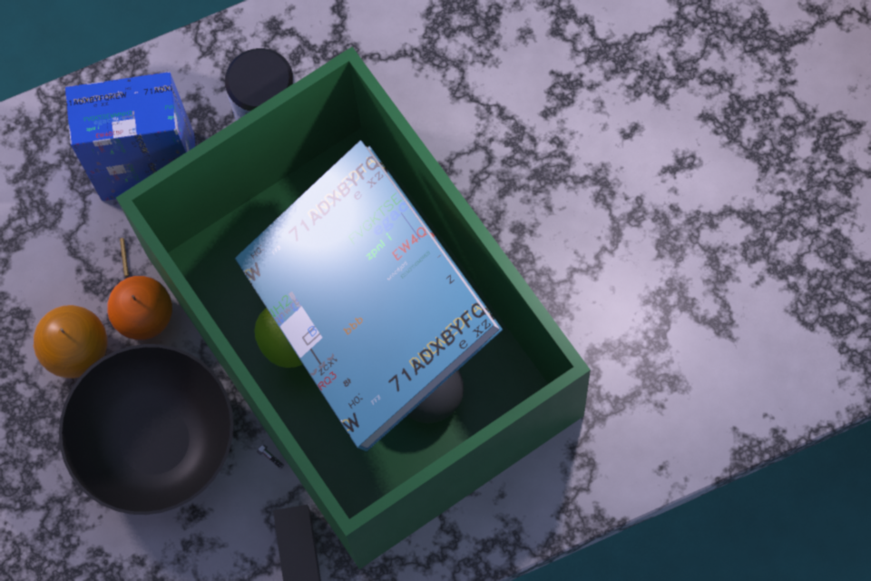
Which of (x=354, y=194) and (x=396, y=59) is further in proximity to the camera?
(x=396, y=59)

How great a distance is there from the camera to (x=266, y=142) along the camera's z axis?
6.515ft

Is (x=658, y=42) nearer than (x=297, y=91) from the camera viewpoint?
No

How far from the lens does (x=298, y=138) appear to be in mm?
2025

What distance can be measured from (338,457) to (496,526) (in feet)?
0.542

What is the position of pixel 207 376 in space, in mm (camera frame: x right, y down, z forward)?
(-217, 82, 1988)

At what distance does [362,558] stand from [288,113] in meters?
0.420

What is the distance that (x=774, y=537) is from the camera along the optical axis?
2.769m

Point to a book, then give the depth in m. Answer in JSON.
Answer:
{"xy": [366, 296], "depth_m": 1.879}

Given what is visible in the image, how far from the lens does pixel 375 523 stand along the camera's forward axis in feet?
6.029

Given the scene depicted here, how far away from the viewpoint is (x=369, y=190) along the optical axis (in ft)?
6.269

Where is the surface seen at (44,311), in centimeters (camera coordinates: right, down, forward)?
(-38.5, 2.1, 205.8)

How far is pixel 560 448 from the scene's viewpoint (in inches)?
78.69

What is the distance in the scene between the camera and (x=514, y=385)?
2016mm

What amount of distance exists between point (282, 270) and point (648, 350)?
36.8 centimetres

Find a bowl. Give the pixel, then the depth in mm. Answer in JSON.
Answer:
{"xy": [146, 429], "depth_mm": 2014}

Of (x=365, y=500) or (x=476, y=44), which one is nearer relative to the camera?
(x=365, y=500)

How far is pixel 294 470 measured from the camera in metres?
1.964

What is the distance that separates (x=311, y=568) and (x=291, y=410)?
16.3cm
